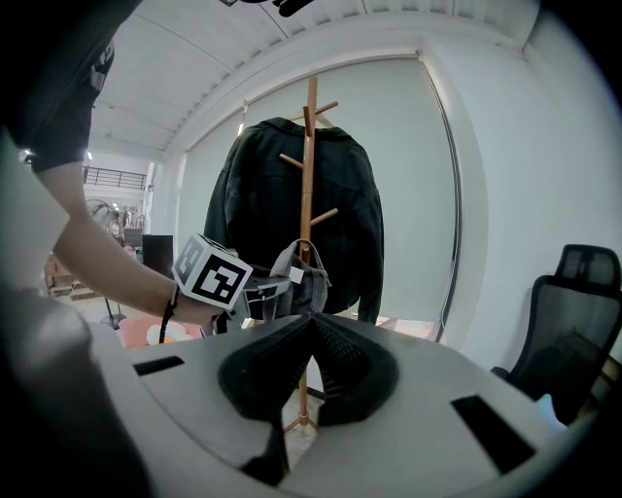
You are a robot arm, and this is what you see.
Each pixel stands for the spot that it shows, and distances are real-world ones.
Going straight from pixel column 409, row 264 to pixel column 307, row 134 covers 0.819 m.
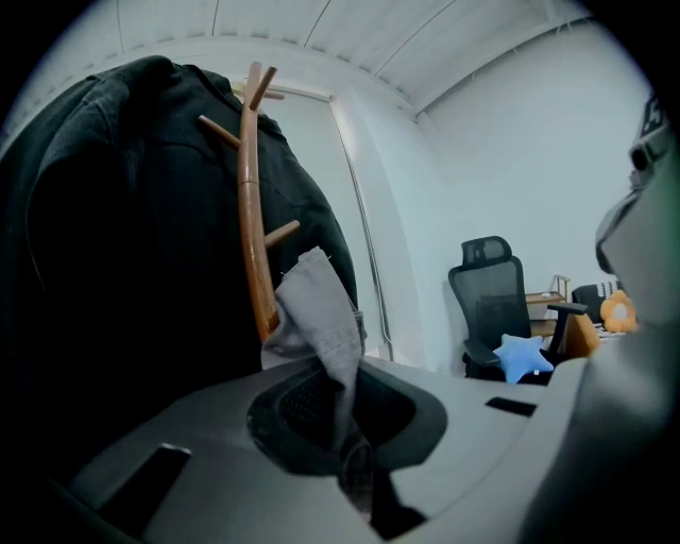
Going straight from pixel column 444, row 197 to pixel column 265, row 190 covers 1.489 m.
